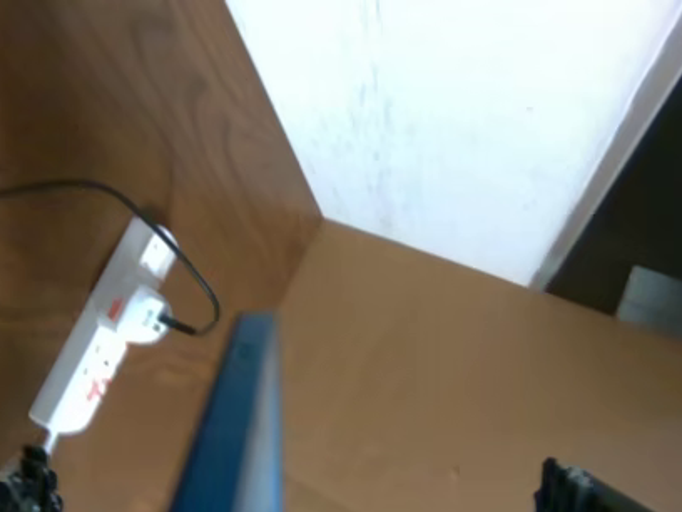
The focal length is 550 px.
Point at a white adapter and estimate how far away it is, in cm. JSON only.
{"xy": [119, 323], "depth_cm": 45.7}
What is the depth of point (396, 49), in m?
0.457
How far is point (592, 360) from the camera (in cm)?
75.4
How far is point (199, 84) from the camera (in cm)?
51.4
